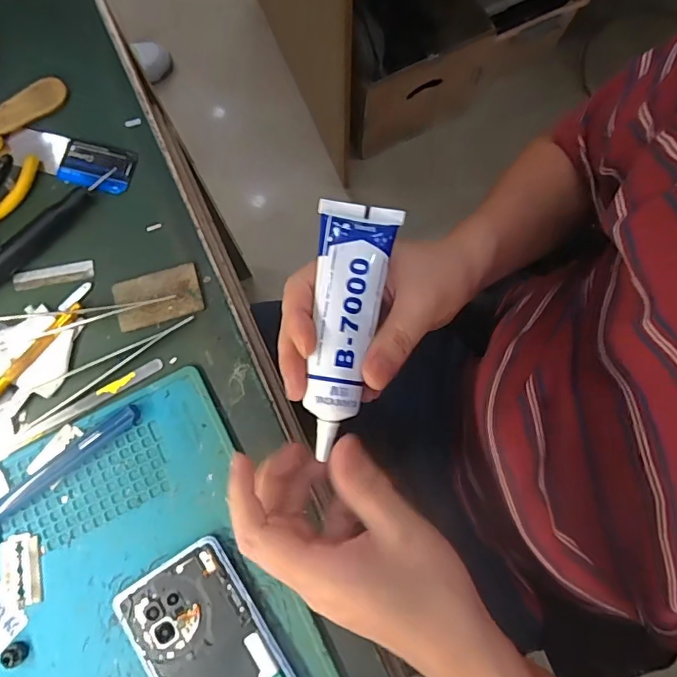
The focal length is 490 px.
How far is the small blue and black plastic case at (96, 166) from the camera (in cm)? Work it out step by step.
Edge pixels: (61, 159), (132, 176)
Actual size ≈ 5.5 cm
Size in the image = √((132 − 61)² + (176 − 159)²) = 73 px
Depth = focal length × actual size ÷ size in the image = 490 × 5.5 ÷ 73 = 36.9 cm
